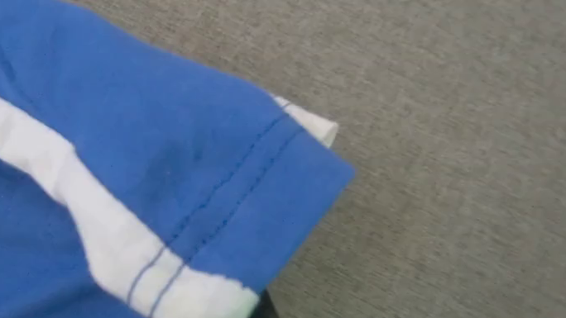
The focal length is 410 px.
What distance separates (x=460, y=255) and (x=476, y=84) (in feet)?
0.222

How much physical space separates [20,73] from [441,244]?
15.9cm

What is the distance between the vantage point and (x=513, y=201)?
0.550 feet

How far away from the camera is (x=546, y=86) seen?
7.19 inches

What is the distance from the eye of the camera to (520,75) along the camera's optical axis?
0.182 m

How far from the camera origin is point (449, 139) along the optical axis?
0.170m

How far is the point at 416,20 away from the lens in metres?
0.181

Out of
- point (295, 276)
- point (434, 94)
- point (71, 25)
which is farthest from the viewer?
point (434, 94)

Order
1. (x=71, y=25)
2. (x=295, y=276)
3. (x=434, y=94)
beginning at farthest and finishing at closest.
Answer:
(x=434, y=94), (x=295, y=276), (x=71, y=25)

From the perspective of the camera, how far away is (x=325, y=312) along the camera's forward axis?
150mm

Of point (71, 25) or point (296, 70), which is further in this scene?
point (296, 70)

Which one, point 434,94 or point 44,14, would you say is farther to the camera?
point 434,94

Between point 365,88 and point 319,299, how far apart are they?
83 mm

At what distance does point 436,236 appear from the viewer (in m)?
0.160

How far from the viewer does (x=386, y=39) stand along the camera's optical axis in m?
0.177

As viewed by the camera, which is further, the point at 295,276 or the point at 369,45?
the point at 369,45

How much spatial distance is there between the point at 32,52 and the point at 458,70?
0.159 metres

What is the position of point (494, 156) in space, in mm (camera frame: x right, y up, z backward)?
(79, 0, -171)

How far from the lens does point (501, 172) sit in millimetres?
170

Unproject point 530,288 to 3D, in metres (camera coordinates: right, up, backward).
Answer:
(0.090, -0.048, -0.161)

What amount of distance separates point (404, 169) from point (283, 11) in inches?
3.11

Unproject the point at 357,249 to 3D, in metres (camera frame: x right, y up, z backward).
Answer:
(0.027, -0.034, -0.156)
